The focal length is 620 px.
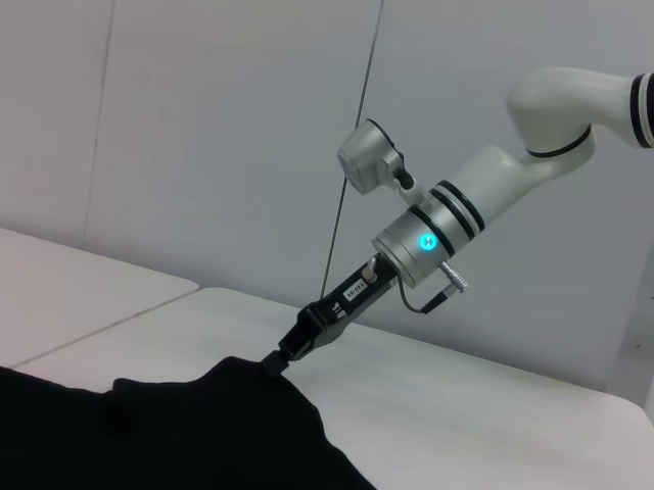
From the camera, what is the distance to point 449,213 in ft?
1.701

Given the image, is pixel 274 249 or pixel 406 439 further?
pixel 274 249

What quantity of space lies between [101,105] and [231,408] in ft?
1.825

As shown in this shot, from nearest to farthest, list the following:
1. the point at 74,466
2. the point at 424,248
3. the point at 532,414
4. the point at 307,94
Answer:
the point at 74,466, the point at 424,248, the point at 532,414, the point at 307,94

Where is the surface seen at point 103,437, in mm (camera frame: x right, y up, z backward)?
(-151, -133, -439)

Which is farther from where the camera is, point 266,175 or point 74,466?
point 266,175

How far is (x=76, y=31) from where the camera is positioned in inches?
34.42

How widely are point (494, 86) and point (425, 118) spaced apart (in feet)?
0.292

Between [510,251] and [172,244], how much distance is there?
1.531ft

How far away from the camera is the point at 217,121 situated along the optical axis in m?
0.851

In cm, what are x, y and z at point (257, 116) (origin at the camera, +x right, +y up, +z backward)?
(-8.5, 17.7, -83.7)

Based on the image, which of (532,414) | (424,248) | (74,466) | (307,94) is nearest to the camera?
(74,466)

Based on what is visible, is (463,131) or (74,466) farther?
(463,131)

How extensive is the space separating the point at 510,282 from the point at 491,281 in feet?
0.078

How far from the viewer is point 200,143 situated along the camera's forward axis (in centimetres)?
86.2

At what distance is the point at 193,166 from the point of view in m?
0.870

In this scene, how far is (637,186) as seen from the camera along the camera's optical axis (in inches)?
29.56

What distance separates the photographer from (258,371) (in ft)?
1.865

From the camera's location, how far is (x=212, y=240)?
883mm

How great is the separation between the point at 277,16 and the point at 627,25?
0.420 m

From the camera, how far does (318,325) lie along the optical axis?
1.748 feet

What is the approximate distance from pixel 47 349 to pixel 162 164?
373 millimetres

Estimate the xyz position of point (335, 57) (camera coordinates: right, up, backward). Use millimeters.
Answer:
(20, 244, -800)
